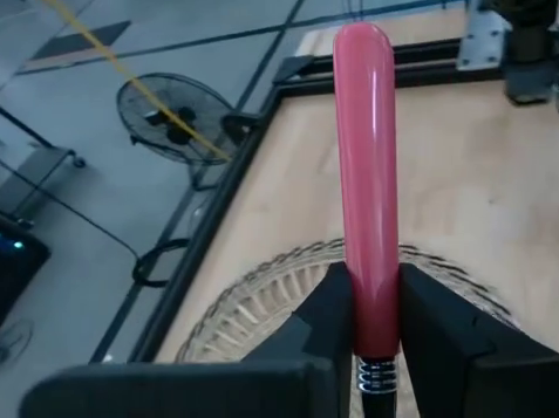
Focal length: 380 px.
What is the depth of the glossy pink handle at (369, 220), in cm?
9.9
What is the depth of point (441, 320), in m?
0.071
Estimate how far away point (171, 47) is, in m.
3.086
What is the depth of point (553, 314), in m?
0.315
